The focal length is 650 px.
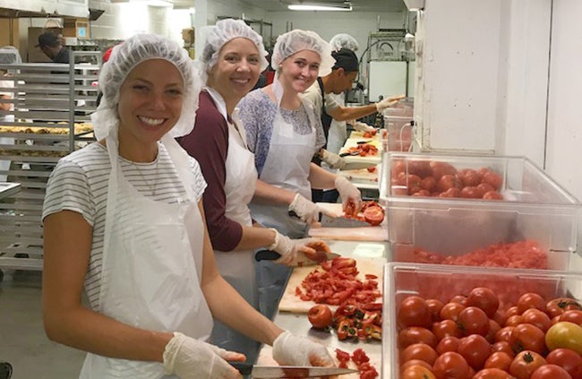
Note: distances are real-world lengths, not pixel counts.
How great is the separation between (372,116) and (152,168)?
918 centimetres

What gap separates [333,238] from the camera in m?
3.46

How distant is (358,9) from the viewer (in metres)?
14.4

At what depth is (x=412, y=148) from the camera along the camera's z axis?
15.6 ft

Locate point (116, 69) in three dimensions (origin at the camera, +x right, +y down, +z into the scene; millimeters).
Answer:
(-502, -346, 1887)

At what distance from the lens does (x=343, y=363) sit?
2008mm

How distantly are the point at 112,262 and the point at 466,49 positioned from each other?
2.66 meters

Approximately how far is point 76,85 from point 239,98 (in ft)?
10.5

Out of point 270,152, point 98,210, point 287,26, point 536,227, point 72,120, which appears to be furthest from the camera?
point 287,26

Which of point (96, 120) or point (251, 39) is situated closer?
point (96, 120)

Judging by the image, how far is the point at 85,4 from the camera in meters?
7.33

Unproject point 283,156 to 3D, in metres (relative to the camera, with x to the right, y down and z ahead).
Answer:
(-0.04, -0.19, 3.73)

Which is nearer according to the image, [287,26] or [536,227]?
[536,227]

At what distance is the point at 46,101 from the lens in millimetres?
5551

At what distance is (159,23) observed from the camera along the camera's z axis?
12250mm

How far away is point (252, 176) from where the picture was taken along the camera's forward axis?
2.98m

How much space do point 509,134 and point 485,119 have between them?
0.31m

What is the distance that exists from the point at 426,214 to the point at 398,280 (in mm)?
707

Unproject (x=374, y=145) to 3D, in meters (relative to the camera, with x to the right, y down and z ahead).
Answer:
(0.91, -0.48, 7.13)

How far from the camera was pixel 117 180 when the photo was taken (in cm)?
178

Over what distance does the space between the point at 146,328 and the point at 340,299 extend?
0.94 meters

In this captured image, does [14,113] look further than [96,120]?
Yes

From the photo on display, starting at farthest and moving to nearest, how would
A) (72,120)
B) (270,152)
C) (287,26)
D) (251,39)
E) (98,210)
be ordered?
(287,26), (72,120), (270,152), (251,39), (98,210)
